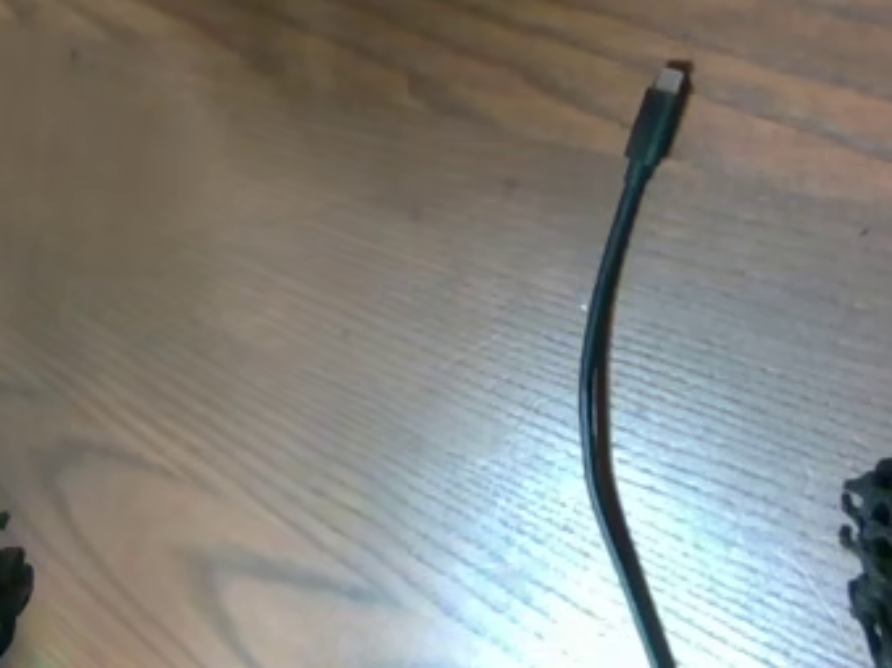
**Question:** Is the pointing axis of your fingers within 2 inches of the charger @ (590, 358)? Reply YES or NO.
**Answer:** NO

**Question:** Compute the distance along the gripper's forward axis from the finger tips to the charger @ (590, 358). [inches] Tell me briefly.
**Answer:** 6.4 inches more.

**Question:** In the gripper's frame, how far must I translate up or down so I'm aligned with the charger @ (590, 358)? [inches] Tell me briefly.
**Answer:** Shift 3.0 inches down.

